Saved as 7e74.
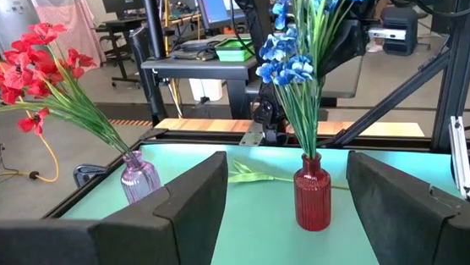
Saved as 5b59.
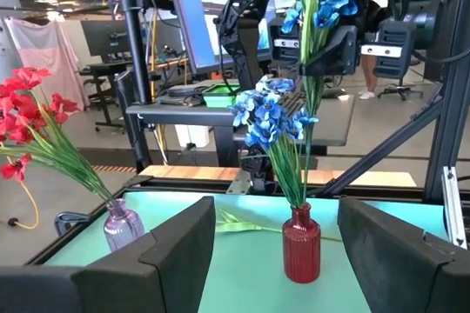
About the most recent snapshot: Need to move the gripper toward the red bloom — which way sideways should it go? left
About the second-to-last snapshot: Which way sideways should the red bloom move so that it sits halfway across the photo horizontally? right
